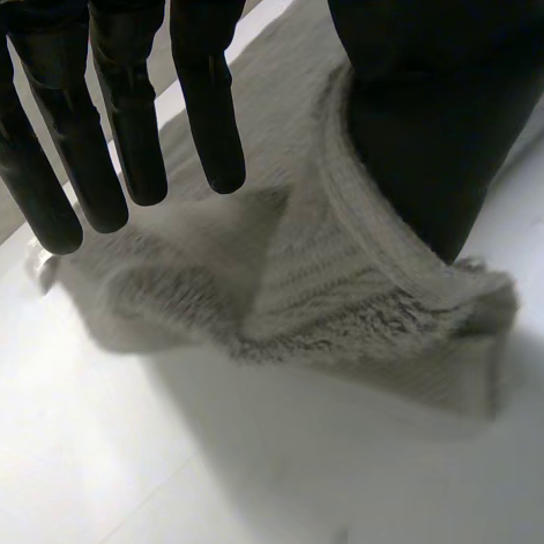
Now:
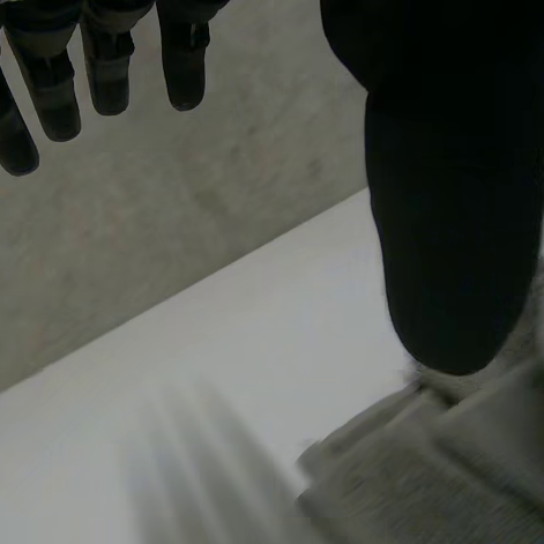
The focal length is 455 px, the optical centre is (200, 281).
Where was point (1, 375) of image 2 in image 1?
[6, 218]
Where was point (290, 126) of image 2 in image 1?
out of view
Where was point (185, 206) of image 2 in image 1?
out of view
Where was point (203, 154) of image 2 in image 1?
out of view
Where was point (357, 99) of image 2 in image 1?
out of view
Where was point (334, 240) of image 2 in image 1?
out of view
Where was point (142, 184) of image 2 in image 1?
out of view
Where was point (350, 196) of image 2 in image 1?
out of view
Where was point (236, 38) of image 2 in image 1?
out of view
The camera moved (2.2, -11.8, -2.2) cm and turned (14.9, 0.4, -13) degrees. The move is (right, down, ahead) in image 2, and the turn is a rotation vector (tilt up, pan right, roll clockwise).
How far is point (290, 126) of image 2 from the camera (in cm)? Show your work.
Match in image 1: out of view, so can't triangulate
Depth: about 69.5 cm
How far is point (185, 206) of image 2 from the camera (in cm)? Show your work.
Match in image 1: out of view, so can't triangulate
Depth: about 67.0 cm
